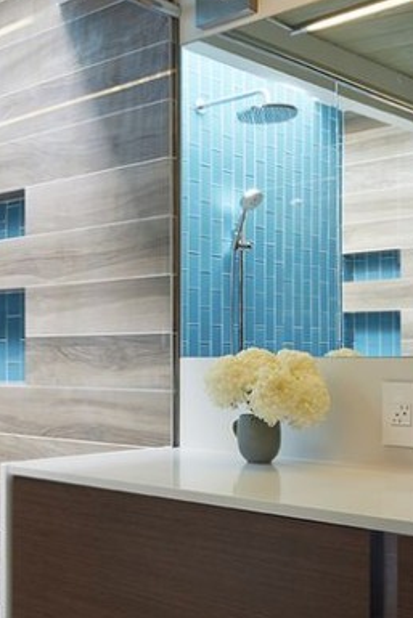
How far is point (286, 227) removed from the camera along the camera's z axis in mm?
2197

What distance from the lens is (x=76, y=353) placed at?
2.43 meters

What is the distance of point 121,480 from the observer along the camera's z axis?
67.1 inches

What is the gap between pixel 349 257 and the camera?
208cm

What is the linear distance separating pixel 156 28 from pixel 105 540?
1340 mm

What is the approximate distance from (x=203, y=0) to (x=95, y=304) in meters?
0.79

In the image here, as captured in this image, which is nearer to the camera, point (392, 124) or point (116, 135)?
point (392, 124)

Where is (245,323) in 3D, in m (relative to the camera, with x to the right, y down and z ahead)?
(0.09, 0.04, 2.26)

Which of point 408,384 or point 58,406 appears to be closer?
point 408,384

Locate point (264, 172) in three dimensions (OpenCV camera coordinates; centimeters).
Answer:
(13, -32, 225)

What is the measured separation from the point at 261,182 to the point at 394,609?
1151mm

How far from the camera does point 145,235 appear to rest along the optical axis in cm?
239

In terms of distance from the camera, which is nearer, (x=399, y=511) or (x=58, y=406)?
(x=399, y=511)

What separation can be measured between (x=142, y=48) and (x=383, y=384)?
108cm

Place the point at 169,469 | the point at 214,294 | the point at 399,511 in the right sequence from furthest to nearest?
the point at 214,294
the point at 169,469
the point at 399,511

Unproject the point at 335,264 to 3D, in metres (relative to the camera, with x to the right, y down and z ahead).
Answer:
(0.28, -0.10, 2.10)

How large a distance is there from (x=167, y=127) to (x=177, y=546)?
117cm

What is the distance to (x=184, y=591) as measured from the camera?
1.59m

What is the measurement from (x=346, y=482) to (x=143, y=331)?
808mm

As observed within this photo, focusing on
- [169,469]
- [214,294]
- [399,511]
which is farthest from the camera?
[214,294]

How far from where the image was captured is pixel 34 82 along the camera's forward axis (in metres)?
2.40

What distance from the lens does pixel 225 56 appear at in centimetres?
233

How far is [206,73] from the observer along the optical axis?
236 cm
